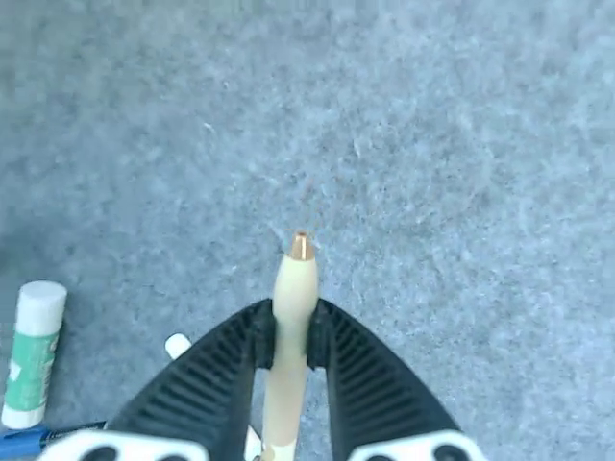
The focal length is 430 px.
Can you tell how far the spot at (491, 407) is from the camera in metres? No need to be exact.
0.22m
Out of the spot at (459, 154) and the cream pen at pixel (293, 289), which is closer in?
the cream pen at pixel (293, 289)
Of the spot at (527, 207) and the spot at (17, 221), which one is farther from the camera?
the spot at (17, 221)
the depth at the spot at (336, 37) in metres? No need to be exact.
0.19m
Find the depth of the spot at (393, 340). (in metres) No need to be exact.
0.22m
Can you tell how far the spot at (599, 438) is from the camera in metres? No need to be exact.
0.22m
